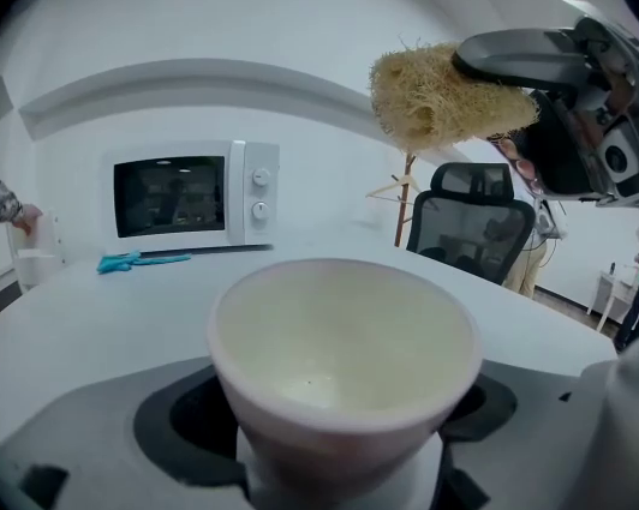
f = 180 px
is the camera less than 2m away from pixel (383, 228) Yep
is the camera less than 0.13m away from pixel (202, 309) Nope
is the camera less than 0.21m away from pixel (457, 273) Nope
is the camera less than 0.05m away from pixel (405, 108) Nope
